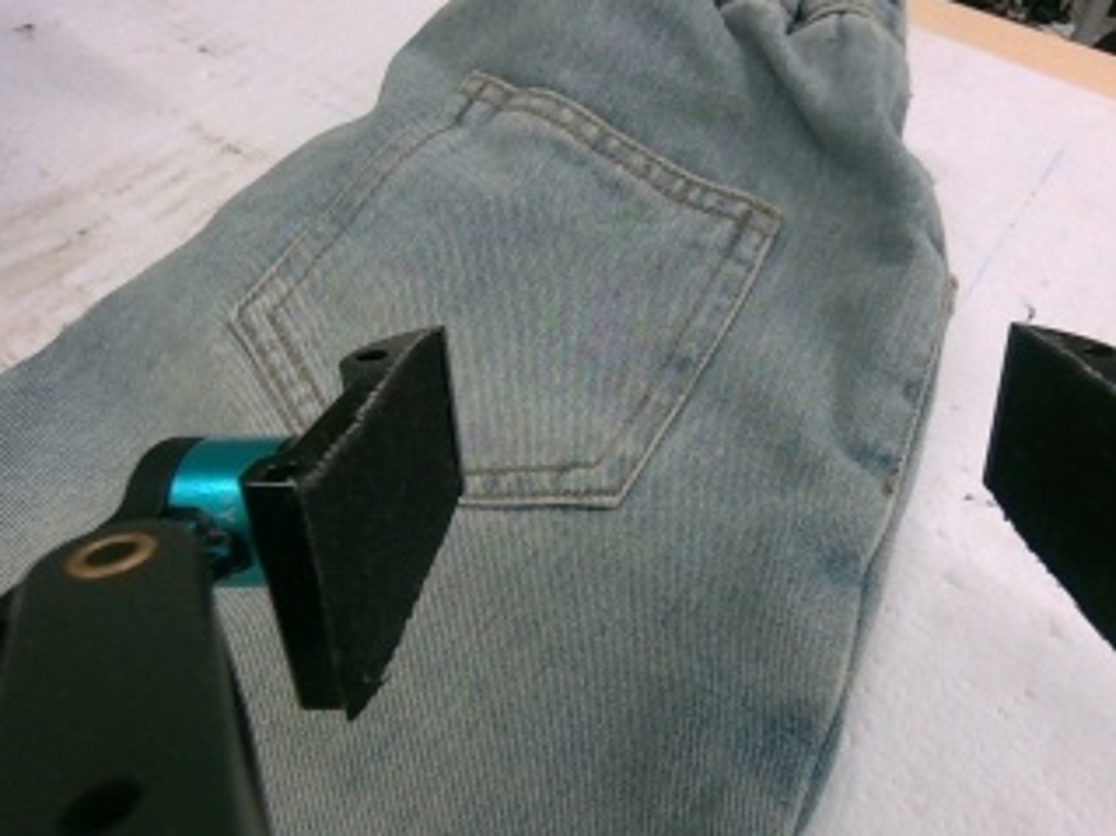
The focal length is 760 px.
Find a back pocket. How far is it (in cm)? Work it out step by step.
Location: (519, 232)
Edge pixels: (326, 209), (684, 399)
Size in the image = √((684 − 326)² + (399 − 209)²) = 405 px
Real size ≈ 10.0 cm
Distance from the camera = focal length × real size / size in the image = 760 × 10.0 / 405 = 18.8 cm
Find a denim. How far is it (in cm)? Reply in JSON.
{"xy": [620, 194], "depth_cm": 18.9}
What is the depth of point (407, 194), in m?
0.186
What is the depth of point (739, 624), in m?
0.150
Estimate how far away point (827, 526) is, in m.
0.157
